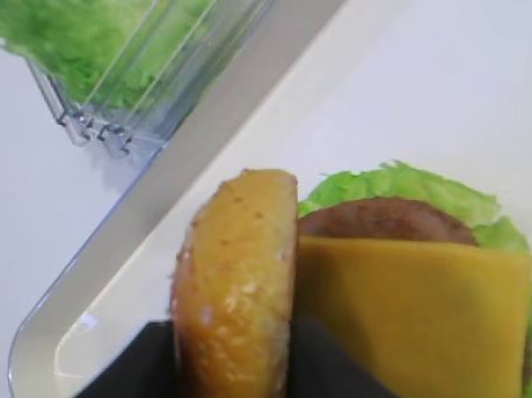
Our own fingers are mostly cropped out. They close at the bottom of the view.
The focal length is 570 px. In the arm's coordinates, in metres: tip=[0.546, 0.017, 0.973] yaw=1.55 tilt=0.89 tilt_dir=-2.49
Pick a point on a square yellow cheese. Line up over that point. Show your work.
Square yellow cheese: pixel (421, 330)
Going straight down, the gripper lands at: (229, 382)
Gap right in the picture ≈ 0.022 m
Gap up in the picture ≈ 0.016 m
Picture right, in the arm's axes = (cos(yaw), sin(yaw)) = (cos(1.55), sin(1.55)) = (0.021, 1.000)
Picture up, in the arm's axes = (-sin(yaw), cos(yaw)) = (-1.000, 0.021)
Move = gap right × picture right + gap up × picture up = 0.022 × (0.021, 1.000) + 0.016 × (-1.000, 0.021) = (-0.016, 0.022) m
New position = tip + move = (0.546, 0.017) + (-0.016, 0.022) = (0.530, 0.039) m
Length of the move = √((-0.016)² + 0.022²) = 0.027 m
Lined up to begin with (within 0.02 m)? 0.027 ≥ 0.02, so no
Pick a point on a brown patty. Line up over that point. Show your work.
Brown patty: pixel (380, 219)
Going straight down, the gripper lands at: (229, 382)
Gap right in the picture ≈ 0.014 m
Gap up in the picture ≈ 0.050 m
Picture right, in the arm's axes = (cos(yaw), sin(yaw)) = (cos(1.55), sin(1.55)) = (0.021, 1.000)
Picture up, in the arm's axes = (-sin(yaw), cos(yaw)) = (-1.000, 0.021)
Move = gap right × picture right + gap up × picture up = 0.014 × (0.021, 1.000) + 0.050 × (-1.000, 0.021) = (-0.050, 0.015) m
New position = tip + move = (0.546, 0.017) + (-0.050, 0.015) = (0.496, 0.032) m
Length of the move = √((-0.050)² + 0.015²) = 0.052 m
Lined up to begin with (within 0.02 m)? 0.052 ≥ 0.02, so no
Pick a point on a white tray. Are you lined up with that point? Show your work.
White tray: pixel (51, 360)
Going straight down, the gripper lands at: (229, 382)
Gap right in the picture ≈ -0.225 m
Gap up in the picture ≈ 0.026 m
Picture right, in the arm's axes = (cos(yaw), sin(yaw)) = (cos(1.55), sin(1.55)) = (0.021, 1.000)
Picture up, in the arm's axes = (-sin(yaw), cos(yaw)) = (-1.000, 0.021)
Move = gap right × picture right + gap up × picture up = -0.225 × (0.021, 1.000) + 0.026 × (-1.000, 0.021) = (-0.031, -0.224) m
New position = tip + move = (0.546, 0.017) + (-0.031, -0.224) = (0.515, -0.207) m
Length of the move = √((-0.031)² + (-0.224)²) = 0.226 m
Lined up (within 0.02 m)? 0.226 ≥ 0.02, so no
